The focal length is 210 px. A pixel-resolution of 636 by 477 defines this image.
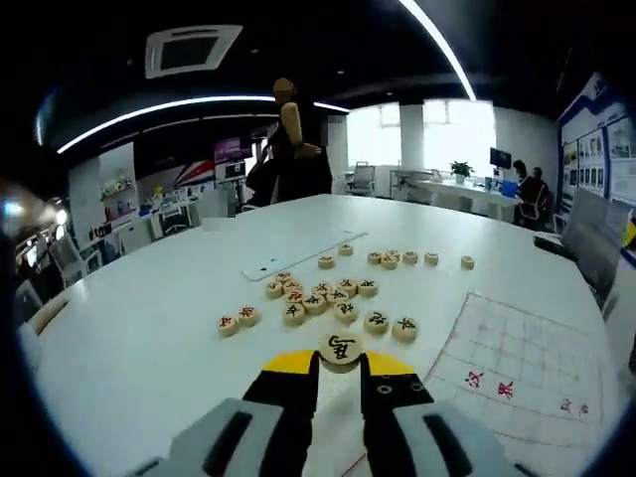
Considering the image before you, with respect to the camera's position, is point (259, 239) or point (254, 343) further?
point (259, 239)

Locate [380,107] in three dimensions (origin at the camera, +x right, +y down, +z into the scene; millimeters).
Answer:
(1202, -3770, 4235)

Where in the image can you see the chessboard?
[517, 373]

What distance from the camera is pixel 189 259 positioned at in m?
0.41

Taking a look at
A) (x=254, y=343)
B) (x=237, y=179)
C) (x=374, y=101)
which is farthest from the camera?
(x=374, y=101)

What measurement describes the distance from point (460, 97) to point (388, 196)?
3.01 meters

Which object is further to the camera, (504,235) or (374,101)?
(374,101)

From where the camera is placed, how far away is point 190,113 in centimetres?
301.8

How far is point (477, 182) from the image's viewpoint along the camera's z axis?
85.72 inches

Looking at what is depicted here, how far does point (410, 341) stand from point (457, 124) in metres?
4.93

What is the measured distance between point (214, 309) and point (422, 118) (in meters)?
5.19

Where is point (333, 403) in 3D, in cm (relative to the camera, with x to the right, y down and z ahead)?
(0.1, 11.3, 13.4)

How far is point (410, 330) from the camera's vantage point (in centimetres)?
18.7

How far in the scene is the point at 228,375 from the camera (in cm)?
15.5

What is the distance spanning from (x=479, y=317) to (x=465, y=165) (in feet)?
10.18

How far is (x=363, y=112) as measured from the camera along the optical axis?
456.8cm

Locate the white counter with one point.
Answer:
(129, 337)

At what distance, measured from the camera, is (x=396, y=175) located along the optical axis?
173.32 inches

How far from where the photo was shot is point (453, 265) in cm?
31.9
